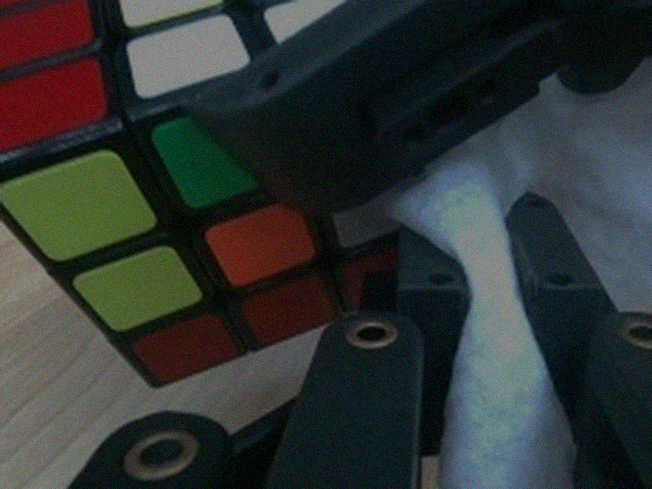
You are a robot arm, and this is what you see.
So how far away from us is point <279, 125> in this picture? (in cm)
6.1
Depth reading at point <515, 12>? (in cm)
5.8
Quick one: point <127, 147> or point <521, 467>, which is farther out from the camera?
point <127, 147>
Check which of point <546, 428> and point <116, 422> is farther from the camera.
point <116, 422>
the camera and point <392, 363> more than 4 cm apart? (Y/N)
Y
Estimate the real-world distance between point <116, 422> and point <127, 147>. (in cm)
10.4
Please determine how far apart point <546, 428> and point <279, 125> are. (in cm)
4.8
